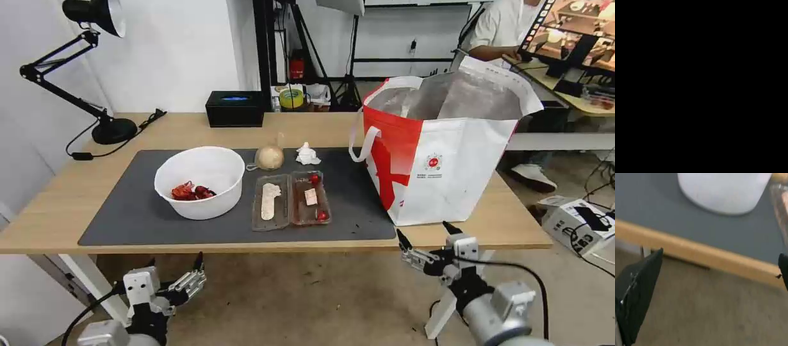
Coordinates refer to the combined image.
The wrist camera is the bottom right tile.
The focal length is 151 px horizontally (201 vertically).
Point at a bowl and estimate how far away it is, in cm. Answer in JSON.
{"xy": [727, 179], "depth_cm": 24.6}
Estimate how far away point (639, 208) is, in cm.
25.7
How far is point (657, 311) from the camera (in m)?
0.931
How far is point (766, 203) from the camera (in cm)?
35.7
